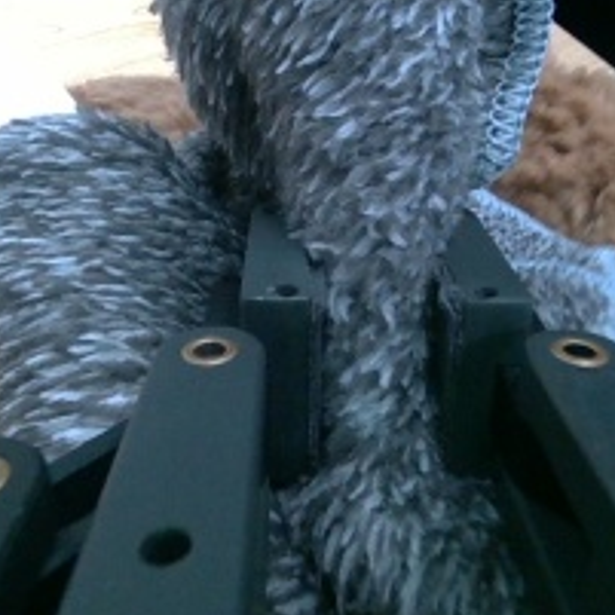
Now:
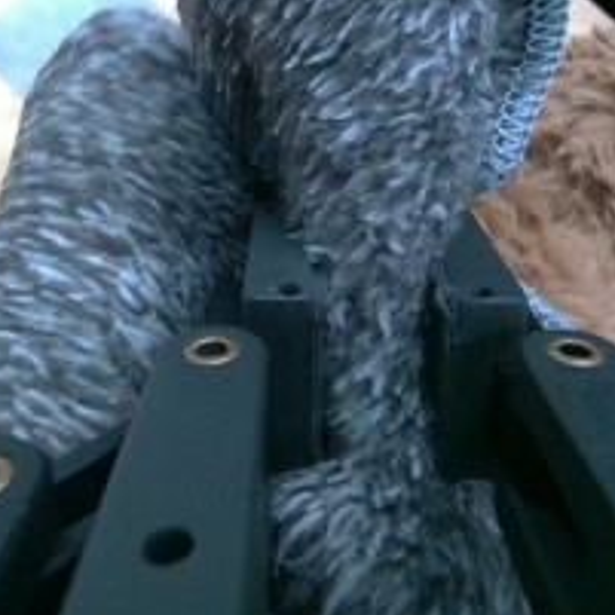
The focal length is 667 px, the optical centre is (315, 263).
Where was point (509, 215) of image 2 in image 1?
hidden
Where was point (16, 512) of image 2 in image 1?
on the gripper
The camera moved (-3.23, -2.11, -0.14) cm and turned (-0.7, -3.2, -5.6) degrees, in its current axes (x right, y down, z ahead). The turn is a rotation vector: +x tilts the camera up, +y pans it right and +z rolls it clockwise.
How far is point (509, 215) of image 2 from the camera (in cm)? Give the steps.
In image 1: hidden, so can't triangulate
Depth by eye ≈ 15.0 cm
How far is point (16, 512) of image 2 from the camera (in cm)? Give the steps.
In image 1: it moves with the camera, so can't triangulate
Depth by eye ≈ 5.6 cm
